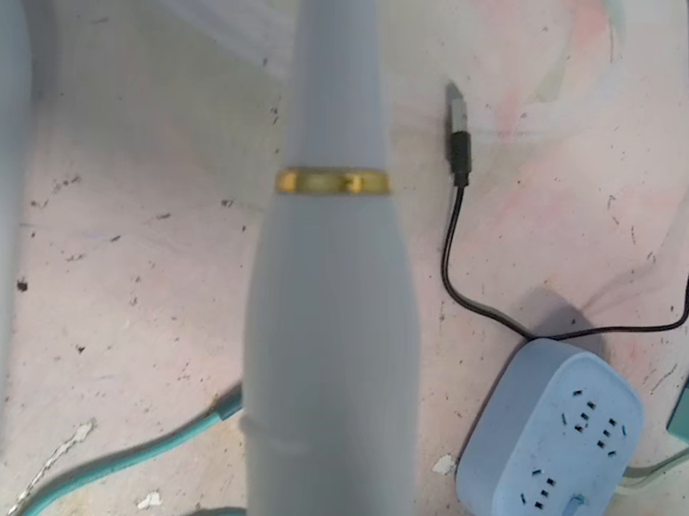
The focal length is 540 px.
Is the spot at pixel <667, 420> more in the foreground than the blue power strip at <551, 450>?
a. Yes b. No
b

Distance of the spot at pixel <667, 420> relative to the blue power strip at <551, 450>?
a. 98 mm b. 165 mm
b

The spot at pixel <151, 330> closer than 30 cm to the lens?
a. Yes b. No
a

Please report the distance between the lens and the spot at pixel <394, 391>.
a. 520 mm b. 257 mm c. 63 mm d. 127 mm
c

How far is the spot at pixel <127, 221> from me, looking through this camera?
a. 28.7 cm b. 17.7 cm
b

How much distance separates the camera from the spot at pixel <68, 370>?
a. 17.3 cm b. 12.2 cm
a

